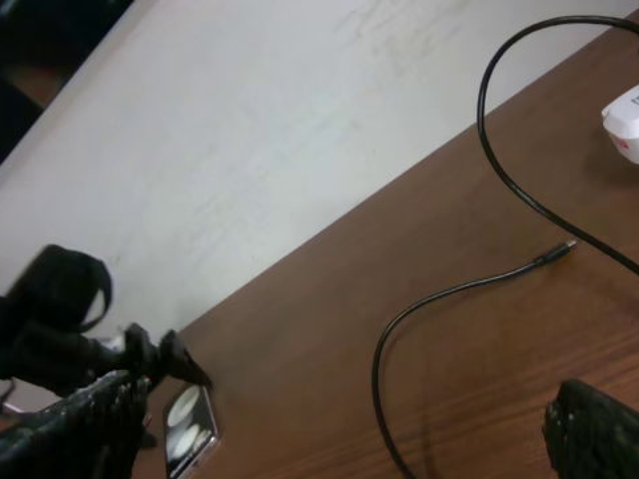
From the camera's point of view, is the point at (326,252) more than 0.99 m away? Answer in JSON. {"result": false}
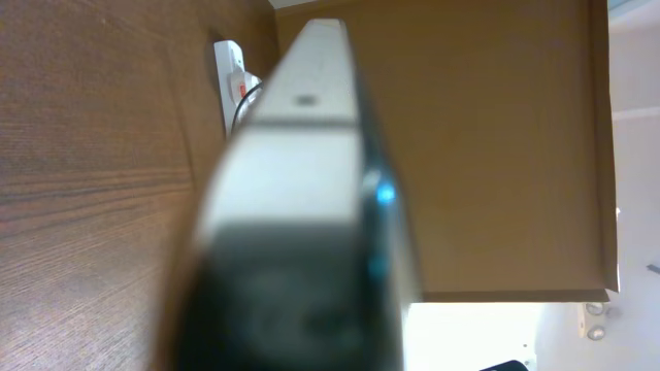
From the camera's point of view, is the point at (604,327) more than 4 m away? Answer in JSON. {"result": false}
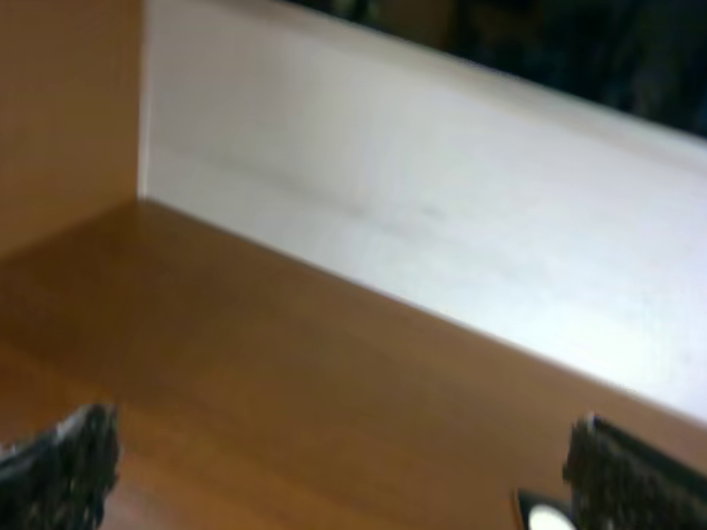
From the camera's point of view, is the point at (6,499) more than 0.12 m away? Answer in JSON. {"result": false}
